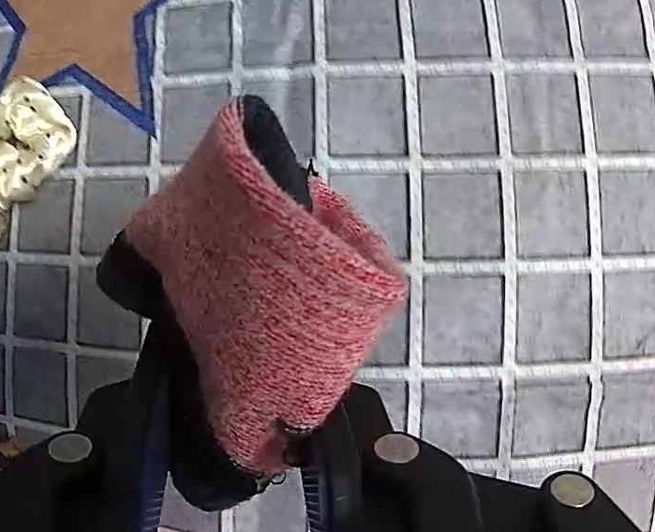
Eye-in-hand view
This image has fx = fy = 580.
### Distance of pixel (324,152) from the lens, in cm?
24.2 centimetres.

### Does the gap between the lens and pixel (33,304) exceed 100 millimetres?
Yes.

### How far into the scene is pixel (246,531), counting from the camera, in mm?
240 millimetres.

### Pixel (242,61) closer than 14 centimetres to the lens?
No.

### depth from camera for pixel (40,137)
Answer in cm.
23.8 centimetres.

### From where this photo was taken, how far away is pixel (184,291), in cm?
9.5 centimetres.

